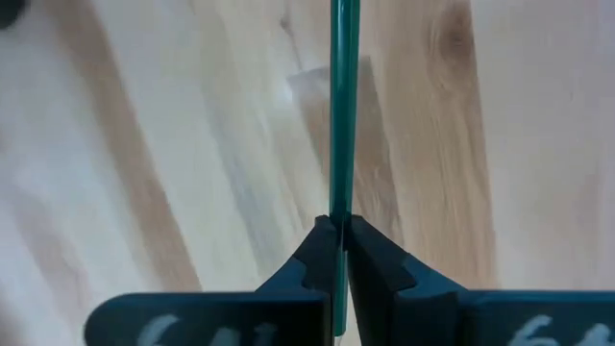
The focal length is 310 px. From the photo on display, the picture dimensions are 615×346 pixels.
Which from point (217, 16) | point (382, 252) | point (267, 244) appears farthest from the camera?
point (267, 244)

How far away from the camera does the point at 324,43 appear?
0.15 meters

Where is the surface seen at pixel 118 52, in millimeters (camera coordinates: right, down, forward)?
(-108, -70, 174)

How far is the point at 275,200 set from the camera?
181 mm

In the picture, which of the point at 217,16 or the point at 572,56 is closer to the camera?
the point at 572,56

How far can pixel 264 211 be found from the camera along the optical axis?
18.4 cm

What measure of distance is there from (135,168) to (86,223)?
0.06 meters

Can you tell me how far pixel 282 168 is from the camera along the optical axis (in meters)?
0.17

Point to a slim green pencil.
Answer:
(344, 114)

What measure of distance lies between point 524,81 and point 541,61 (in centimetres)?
1.0

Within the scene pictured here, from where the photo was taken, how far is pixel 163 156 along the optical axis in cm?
18.6

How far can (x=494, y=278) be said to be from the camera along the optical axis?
168 millimetres

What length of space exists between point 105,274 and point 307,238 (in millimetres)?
207

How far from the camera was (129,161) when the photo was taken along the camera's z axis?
192mm

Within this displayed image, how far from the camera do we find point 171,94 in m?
0.17

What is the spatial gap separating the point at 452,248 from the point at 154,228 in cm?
18.3

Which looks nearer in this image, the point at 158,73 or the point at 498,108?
the point at 498,108

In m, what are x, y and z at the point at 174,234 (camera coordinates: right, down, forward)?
(-0.088, 0.038, 0.201)
